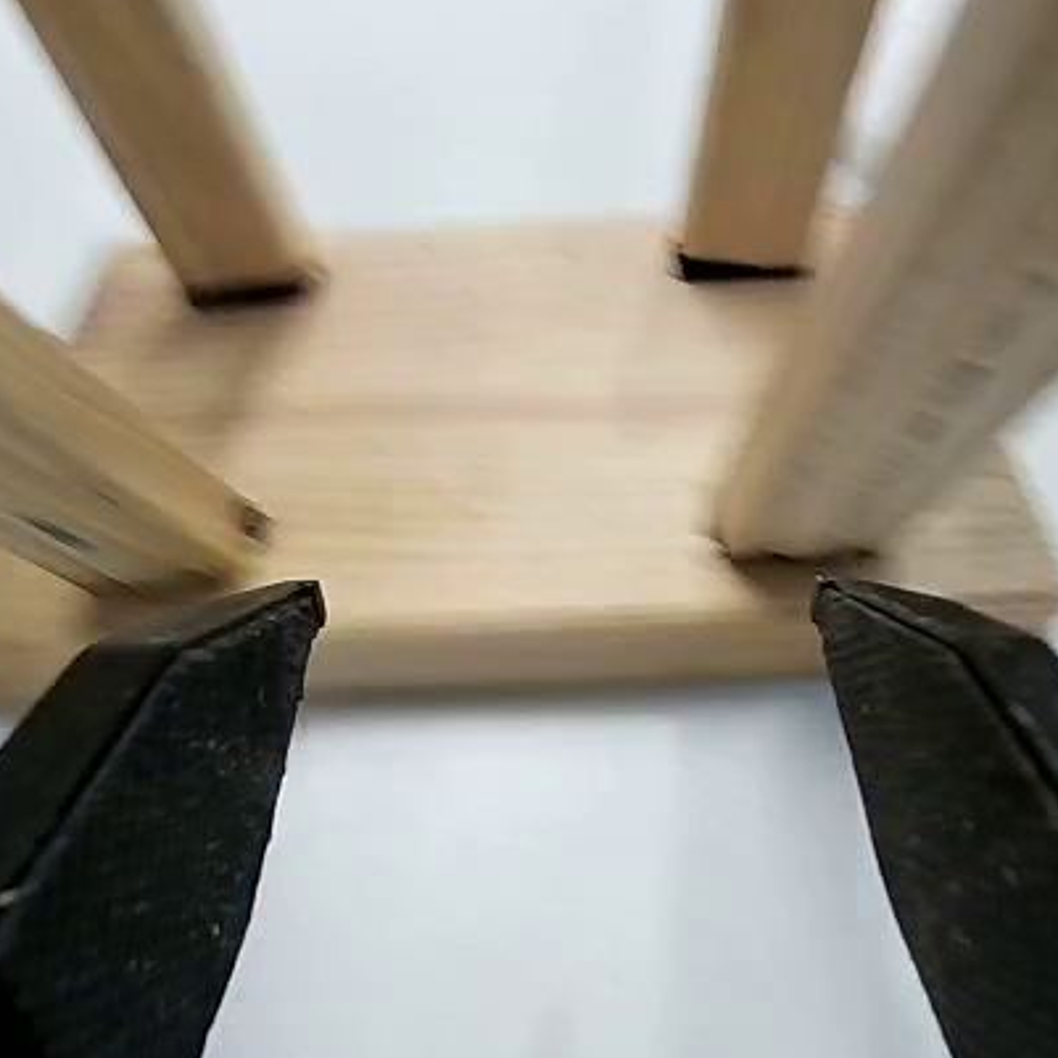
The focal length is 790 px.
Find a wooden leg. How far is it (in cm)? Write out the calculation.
Location: (769, 62)
Edge pixels: (718, 60), (848, 83)
Apparent size = sqrt((848 - 718)^2 + (83 - 60)^2) = 132 px
Physical size ≈ 3.0 cm
Depth = focal length * physical size / apparent size = 790 * 3.0 / 132 = 18.0 cm
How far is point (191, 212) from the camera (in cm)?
21.0
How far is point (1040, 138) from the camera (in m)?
0.077
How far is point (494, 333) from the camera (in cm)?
20.8
